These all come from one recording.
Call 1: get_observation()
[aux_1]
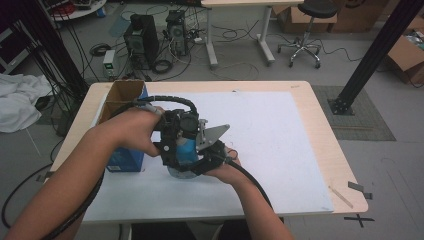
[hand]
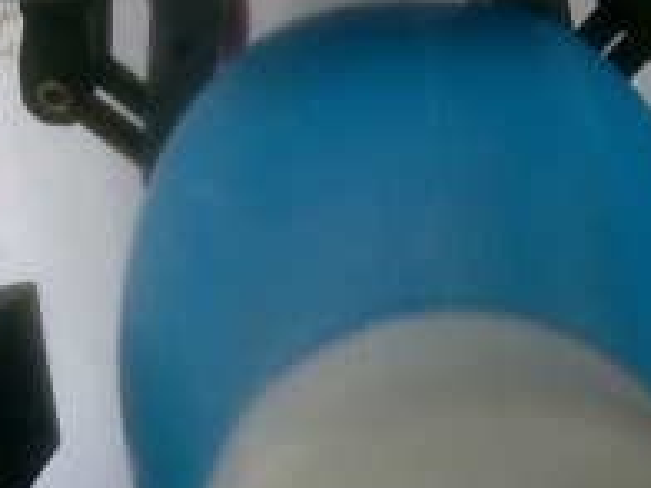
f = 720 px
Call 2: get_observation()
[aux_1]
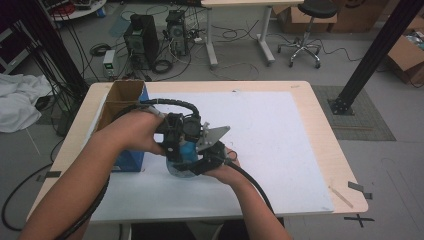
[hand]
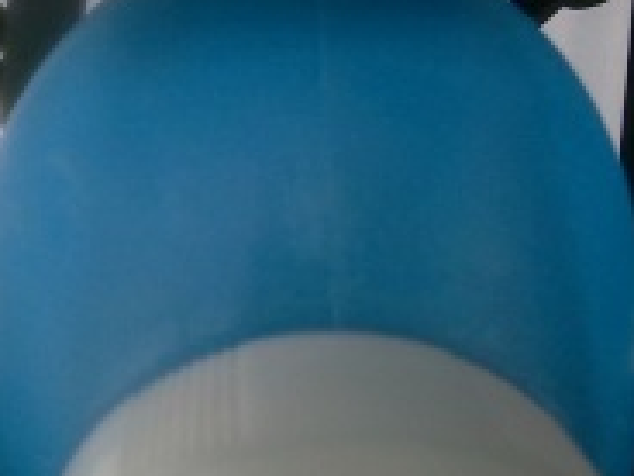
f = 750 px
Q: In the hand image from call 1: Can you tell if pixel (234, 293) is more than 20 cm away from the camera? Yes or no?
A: No.
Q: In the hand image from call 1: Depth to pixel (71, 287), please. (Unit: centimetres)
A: Approximately 27.1 cm.
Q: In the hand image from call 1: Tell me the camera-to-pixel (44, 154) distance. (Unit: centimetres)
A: I'd say 26.0 cm.
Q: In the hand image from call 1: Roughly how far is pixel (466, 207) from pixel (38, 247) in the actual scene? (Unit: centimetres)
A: The distance is about 22.2 cm.
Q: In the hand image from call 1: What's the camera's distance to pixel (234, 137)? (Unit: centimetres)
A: Looks like 9.4 cm.
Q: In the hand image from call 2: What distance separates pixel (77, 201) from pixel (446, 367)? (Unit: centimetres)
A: Roughly 4.0 cm.
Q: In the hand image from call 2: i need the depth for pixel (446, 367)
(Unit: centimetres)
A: 7.0 cm, roughly.
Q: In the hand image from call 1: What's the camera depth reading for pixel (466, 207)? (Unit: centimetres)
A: Estimated at 8.4 cm.
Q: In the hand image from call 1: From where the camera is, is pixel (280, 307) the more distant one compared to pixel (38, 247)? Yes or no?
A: No.
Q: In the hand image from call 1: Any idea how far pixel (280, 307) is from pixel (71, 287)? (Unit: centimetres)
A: Around 20.9 cm, point to point.
